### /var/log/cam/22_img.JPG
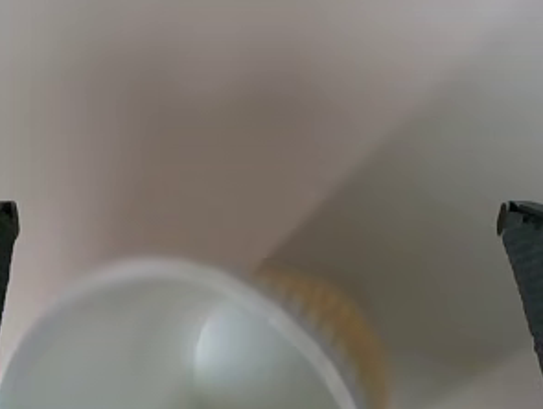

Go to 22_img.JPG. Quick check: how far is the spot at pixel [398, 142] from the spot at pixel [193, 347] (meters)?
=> Estimated: 0.082 m.
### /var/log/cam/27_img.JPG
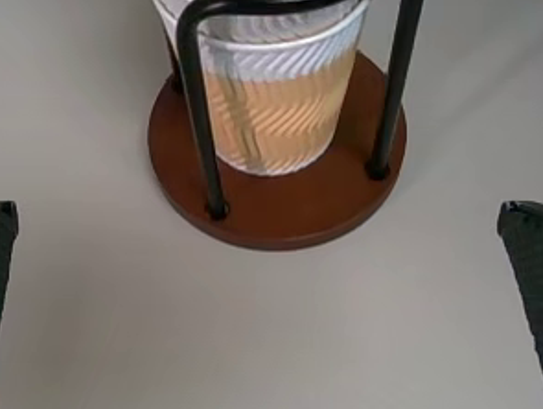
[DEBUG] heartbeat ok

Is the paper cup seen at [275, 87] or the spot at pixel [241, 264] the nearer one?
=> Should be the paper cup seen at [275, 87].
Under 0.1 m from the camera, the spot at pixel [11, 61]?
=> nope
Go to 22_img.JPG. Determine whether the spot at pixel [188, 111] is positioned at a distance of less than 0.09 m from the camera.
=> nope
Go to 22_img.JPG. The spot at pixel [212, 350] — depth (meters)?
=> 0.212 m, roughly.
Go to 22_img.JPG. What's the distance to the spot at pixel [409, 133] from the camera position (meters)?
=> Somewhere near 0.202 m.
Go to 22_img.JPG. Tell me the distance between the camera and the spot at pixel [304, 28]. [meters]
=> 0.208 m or so.
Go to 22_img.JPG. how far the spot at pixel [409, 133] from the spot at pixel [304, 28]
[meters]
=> Approximately 0.042 m.
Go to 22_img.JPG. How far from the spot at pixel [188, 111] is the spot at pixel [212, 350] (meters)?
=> Close to 0.071 m.
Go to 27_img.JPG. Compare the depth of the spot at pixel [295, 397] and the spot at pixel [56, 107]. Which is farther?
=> I think the spot at pixel [56, 107].
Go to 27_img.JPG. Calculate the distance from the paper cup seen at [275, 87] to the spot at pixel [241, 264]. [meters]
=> My estimate is 0.080 m.
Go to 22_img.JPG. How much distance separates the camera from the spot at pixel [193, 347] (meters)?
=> Estimated at 0.210 m.
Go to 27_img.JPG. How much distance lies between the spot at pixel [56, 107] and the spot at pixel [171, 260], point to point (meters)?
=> It comes to 0.091 m.
